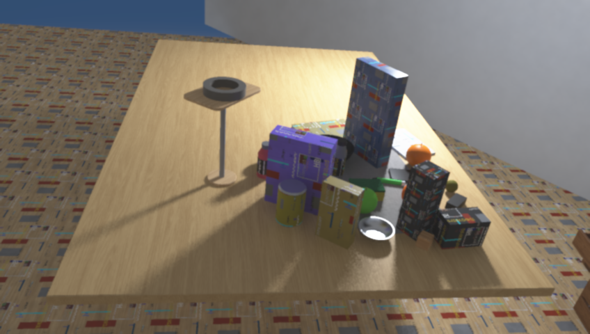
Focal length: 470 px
Let me know the depth of the box @ (x=339, y=211). Use a full sentence. Along the camera's viewing axis, the box @ (x=339, y=211) is 1.17 metres out.
For this photo, is the bottle @ (x=339, y=158) or the block @ (x=424, y=240) closer to the camera? Use a full sentence. Of the bottle @ (x=339, y=158) and the block @ (x=424, y=240), the one in front from the camera's view is the block.
What is the distance between the camera and the surface at (x=423, y=193)? Use a full sentence. The surface at (x=423, y=193) sits 1.19 metres from the camera.
What's the camera-distance offset of the surface at (x=401, y=163) beyond the surface at (x=346, y=271)? Use a full sentence. The front-to-back separation from the surface at (x=346, y=271) back to the surface at (x=401, y=163) is 0.47 metres.
Tell me the distance from the camera to the surface at (x=283, y=191). Use a full sentence. The camera's distance to the surface at (x=283, y=191) comes out to 1.21 metres.
